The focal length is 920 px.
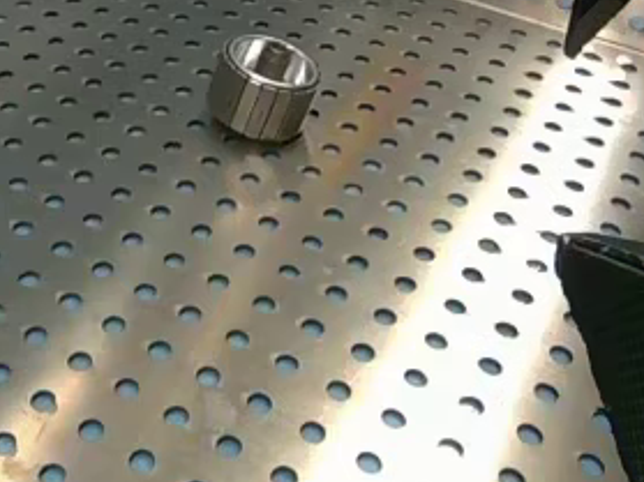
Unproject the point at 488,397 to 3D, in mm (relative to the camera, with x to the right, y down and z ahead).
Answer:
(40, 39, 238)

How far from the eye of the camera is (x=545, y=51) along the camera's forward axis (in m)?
0.36

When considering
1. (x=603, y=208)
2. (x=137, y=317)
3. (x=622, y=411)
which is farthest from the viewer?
(x=603, y=208)

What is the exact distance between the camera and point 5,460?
0.20 metres

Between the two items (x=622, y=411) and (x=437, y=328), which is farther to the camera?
(x=437, y=328)

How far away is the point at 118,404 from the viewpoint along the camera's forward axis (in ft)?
0.71

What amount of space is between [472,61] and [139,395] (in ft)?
0.65

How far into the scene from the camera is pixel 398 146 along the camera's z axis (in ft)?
1.01

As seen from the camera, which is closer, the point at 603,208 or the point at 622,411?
the point at 622,411

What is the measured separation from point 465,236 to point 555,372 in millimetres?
52

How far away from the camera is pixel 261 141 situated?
0.989 feet

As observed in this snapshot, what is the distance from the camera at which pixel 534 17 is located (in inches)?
14.93

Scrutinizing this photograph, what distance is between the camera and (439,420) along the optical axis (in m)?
0.23

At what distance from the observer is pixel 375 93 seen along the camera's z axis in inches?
12.98

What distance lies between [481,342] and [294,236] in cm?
6.1

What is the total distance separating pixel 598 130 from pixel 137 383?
0.19 meters

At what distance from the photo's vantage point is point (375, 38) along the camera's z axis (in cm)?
35.7

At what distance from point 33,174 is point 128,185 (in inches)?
1.19

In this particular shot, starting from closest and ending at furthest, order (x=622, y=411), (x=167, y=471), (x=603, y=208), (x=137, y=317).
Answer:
(x=622, y=411), (x=167, y=471), (x=137, y=317), (x=603, y=208)

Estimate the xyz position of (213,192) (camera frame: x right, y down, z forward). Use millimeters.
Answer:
(-34, -15, 279)

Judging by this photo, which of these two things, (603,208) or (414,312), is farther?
(603,208)

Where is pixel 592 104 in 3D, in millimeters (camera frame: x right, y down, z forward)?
(97, -50, 341)

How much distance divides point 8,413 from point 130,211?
0.08 m
